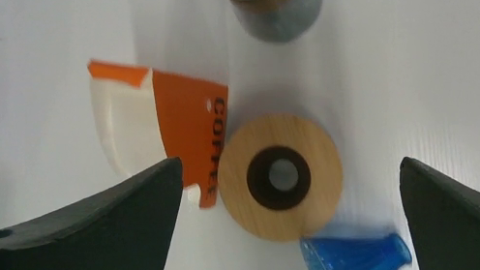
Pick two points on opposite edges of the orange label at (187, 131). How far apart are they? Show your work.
Real span ≈ 8.9 cm
Opposite edges: (185, 186), (190, 78)
Apparent span = sqrt((190 - 185)^2 + (186 - 78)^2) = 108 px
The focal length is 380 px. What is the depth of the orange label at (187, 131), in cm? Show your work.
Depth = focal length * real span / apparent span = 380 * 8.9 / 108 = 31.3 cm
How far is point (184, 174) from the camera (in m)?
0.31
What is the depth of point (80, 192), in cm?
41.8
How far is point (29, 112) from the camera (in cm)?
43.2
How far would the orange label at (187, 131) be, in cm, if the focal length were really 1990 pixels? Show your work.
Depth = focal length * real span / apparent span = 1990 * 8.9 / 108 = 164.0 cm
